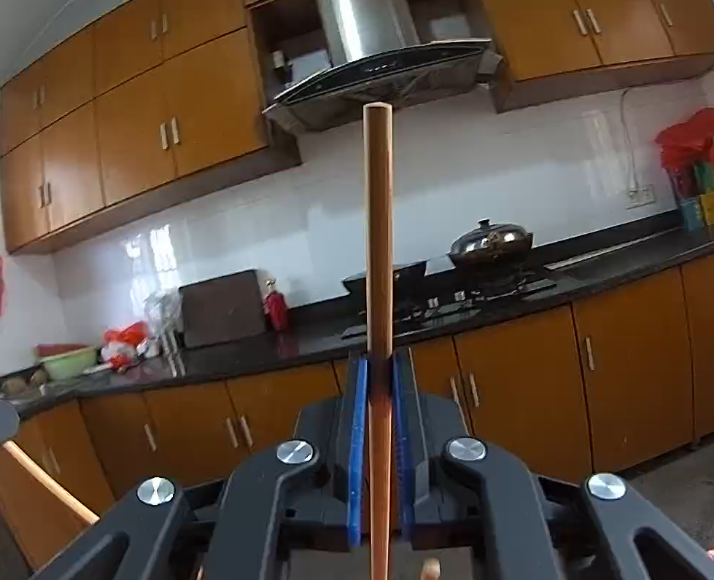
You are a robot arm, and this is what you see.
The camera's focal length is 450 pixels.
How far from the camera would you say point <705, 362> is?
46.6 in

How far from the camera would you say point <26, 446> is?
49.2 in

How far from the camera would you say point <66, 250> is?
86.7 in

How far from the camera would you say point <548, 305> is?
49.6 in

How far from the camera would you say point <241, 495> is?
2.7 in

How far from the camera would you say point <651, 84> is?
63.0 in

